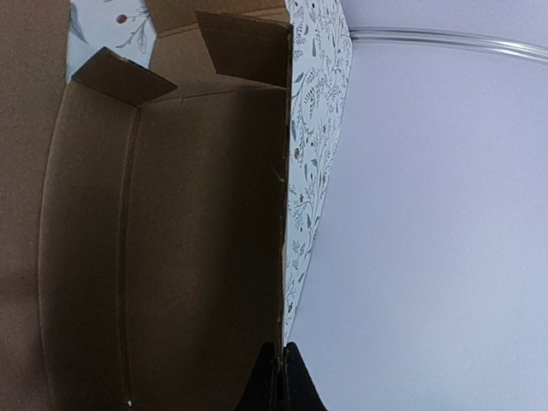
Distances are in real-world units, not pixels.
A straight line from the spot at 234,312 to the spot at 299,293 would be 388 mm long.
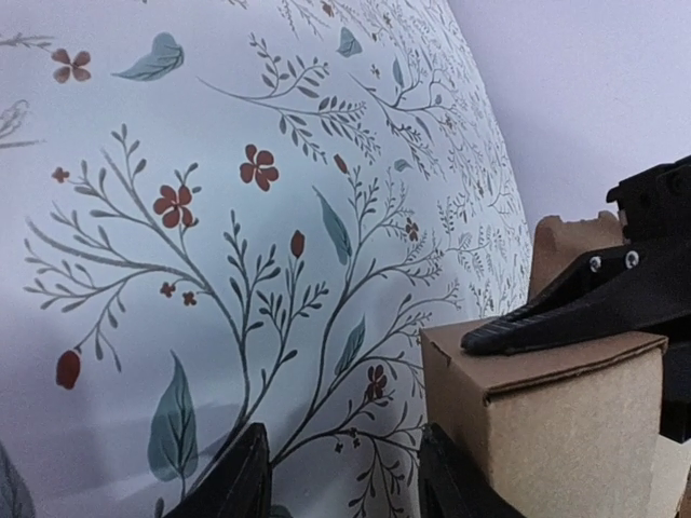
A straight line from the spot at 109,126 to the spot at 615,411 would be 142 mm long.
